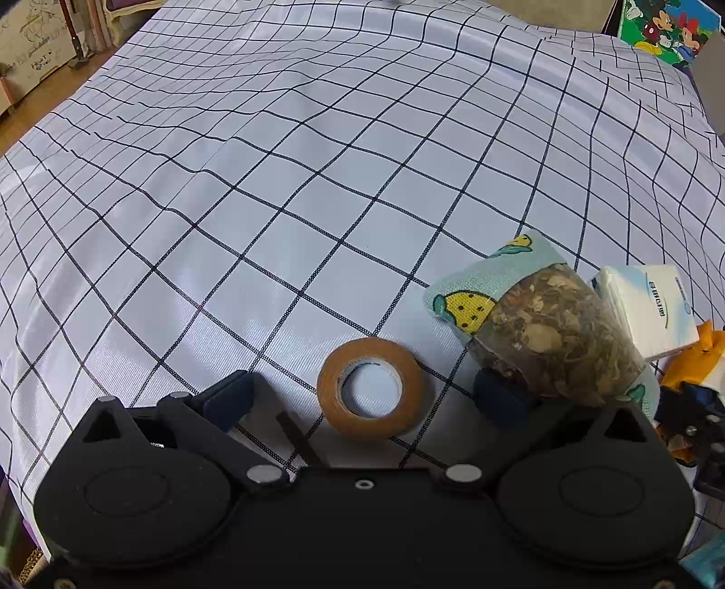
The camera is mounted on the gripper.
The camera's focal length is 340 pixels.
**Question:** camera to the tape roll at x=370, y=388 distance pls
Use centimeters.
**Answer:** About 13.9 cm

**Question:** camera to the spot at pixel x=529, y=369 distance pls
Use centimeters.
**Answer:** About 11.6 cm

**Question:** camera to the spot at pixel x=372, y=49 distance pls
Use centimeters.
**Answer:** About 28.8 cm

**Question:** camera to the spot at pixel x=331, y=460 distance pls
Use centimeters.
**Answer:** About 12.6 cm

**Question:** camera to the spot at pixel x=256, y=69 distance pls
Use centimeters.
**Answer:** About 28.7 cm

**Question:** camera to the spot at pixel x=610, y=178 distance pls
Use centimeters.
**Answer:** About 21.2 cm

